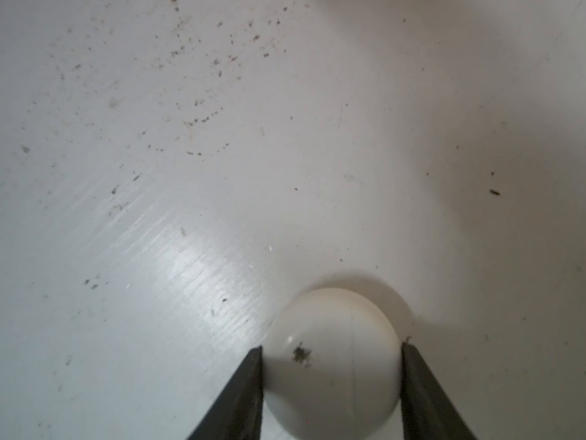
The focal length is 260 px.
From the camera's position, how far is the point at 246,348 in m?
0.11

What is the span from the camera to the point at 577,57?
9.6 cm

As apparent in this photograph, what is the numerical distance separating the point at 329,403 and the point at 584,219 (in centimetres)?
12.5

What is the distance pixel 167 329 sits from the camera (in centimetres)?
10.9

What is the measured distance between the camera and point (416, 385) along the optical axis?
7.6cm

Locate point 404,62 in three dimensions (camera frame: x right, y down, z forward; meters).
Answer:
(0.047, -0.061, 0.102)

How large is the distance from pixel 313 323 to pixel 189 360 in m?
0.05

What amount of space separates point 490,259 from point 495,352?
0.04 meters

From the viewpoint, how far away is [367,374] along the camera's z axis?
0.280 ft

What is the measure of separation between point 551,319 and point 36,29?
9.19 inches

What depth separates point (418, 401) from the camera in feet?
0.24

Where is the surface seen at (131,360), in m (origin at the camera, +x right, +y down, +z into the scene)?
(-0.060, 0.050, 0.110)

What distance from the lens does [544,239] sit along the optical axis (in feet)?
0.32

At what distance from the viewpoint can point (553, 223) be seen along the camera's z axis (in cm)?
9.7

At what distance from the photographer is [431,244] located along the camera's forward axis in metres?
0.10

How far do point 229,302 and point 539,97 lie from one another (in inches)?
5.96

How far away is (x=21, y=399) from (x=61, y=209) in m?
0.07

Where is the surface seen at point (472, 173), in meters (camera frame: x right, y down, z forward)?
(0.075, -0.018, 0.100)
